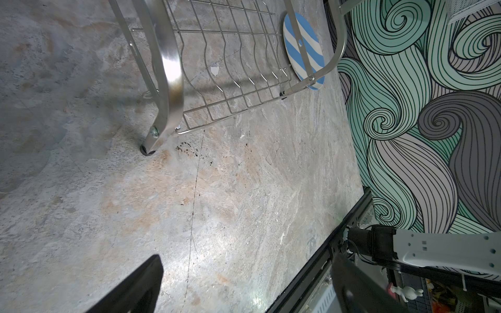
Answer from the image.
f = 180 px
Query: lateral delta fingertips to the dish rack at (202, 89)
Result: Close to 6.6 cm left.
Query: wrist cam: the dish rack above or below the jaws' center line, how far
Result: Around 5.7 cm up, I think.
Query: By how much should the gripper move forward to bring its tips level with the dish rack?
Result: Roughly 23.2 cm.
